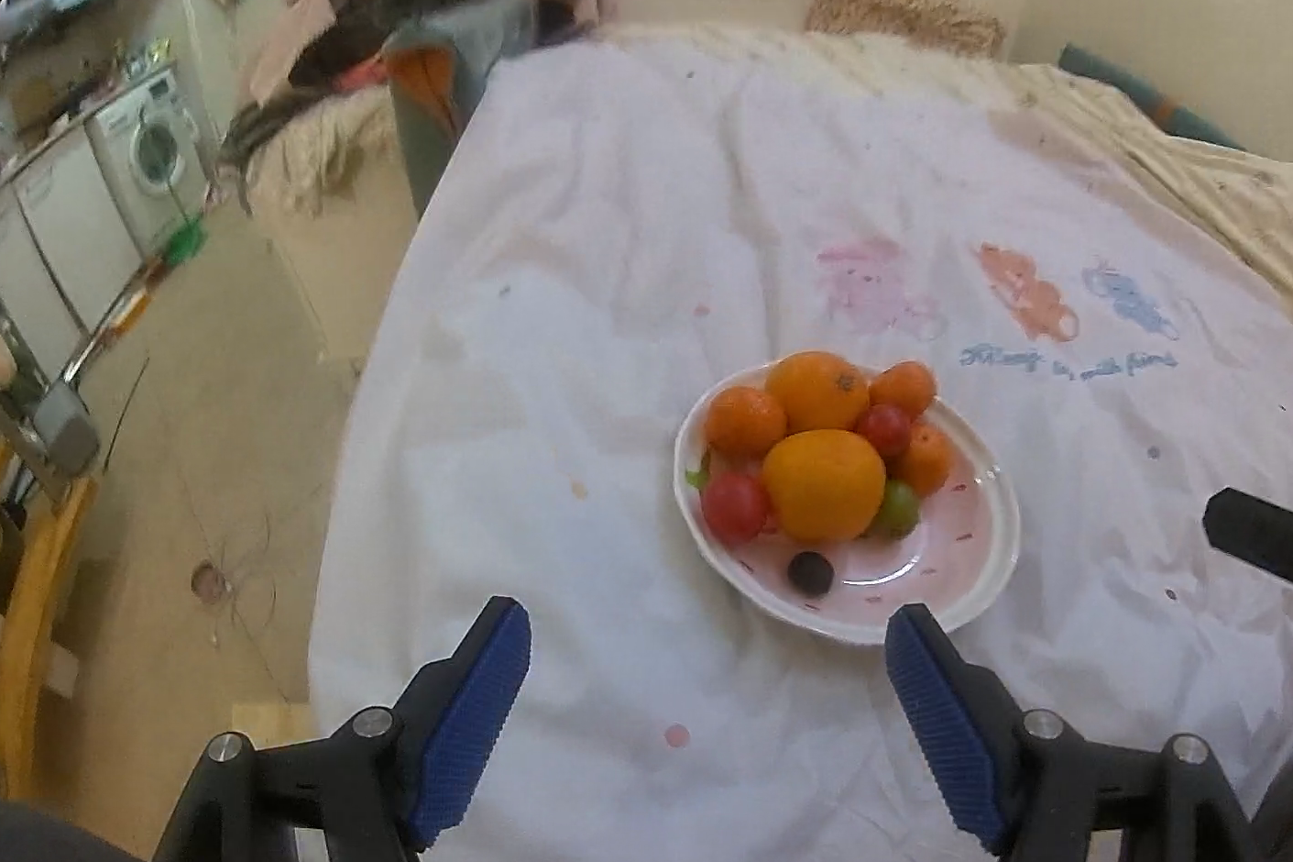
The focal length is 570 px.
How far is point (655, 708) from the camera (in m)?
0.223
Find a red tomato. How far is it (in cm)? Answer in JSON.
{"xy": [732, 503], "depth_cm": 26.4}
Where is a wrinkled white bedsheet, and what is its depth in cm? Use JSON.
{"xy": [703, 241], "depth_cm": 44.6}
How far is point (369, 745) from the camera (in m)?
0.065
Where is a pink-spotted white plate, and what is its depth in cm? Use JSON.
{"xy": [969, 580], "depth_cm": 27.1}
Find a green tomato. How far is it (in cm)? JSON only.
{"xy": [897, 508], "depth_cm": 28.9}
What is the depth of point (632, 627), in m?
0.244
